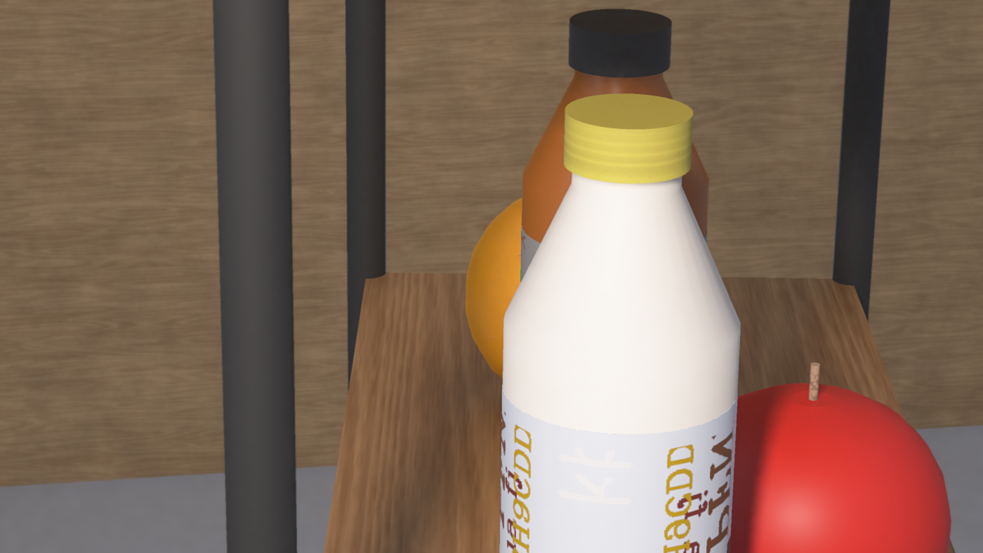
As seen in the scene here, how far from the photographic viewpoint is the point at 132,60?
10.892ft

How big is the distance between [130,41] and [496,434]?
2547mm

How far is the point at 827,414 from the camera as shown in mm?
672

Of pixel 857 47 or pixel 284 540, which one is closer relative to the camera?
pixel 284 540

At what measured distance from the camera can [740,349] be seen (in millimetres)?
912

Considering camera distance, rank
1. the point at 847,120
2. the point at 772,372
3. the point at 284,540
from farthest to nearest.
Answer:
the point at 847,120 → the point at 772,372 → the point at 284,540

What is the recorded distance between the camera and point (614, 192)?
0.58 m

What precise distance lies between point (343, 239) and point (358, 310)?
2483 mm

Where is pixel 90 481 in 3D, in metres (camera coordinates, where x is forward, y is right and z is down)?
(3.513, -0.564, 0.289)

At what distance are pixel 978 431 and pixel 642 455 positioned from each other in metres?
3.22

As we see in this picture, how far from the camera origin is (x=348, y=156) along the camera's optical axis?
3.163ft

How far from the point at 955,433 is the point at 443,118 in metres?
0.93

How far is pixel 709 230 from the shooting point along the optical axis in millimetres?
3555

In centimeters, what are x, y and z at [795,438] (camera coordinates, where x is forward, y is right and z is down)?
(66.4, 8.1, 4.3)

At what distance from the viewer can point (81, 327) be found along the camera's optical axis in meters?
3.44

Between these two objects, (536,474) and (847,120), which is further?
(847,120)

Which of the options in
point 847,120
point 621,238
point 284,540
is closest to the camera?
point 284,540

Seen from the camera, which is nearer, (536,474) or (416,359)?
(536,474)

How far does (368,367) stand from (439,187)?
257.3 cm

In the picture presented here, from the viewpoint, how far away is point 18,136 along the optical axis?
3.33 meters

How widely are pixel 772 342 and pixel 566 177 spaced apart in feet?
0.71

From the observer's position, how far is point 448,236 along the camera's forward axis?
11.437 feet

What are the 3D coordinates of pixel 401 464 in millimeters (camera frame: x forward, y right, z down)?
(812, -29, 61)
